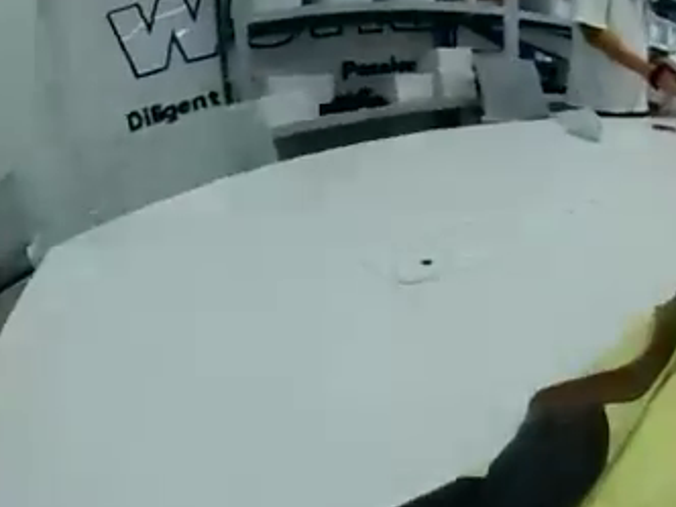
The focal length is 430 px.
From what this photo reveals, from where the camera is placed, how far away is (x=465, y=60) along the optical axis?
7.326 ft

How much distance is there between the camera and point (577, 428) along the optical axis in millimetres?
151

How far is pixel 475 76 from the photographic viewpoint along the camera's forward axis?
2.145 meters

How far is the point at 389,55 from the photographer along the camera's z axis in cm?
266.9

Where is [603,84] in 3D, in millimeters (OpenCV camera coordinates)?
(893, -667, 1264)

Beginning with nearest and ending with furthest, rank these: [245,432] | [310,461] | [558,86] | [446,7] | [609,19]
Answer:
[310,461] → [245,432] → [609,19] → [446,7] → [558,86]

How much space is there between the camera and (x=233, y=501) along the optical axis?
0.181m

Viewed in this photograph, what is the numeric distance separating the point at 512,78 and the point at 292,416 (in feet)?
7.955

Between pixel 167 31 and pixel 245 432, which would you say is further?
pixel 167 31

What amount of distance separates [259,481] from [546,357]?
182mm

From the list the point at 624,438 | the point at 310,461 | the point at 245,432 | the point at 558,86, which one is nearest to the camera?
the point at 624,438

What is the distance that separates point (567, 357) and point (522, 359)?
0.096ft

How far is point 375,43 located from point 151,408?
110.07 inches

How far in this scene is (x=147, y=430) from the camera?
9.34 inches

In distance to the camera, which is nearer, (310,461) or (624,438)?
(624,438)

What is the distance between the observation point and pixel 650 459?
0.146m

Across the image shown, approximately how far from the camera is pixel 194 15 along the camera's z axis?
2112mm

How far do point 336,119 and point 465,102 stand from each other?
0.763 meters

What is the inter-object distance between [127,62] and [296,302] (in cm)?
236.0

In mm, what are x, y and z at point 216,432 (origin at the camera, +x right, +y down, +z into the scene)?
(-74, 98, 227)

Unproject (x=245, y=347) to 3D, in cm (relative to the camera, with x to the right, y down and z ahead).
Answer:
(-6.8, 6.4, 30.1)

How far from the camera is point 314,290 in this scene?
36.0 cm
